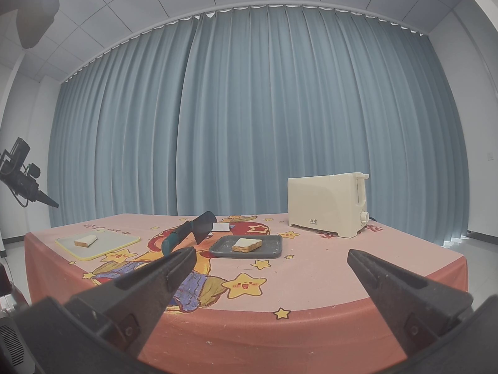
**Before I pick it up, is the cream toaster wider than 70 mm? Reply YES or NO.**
YES

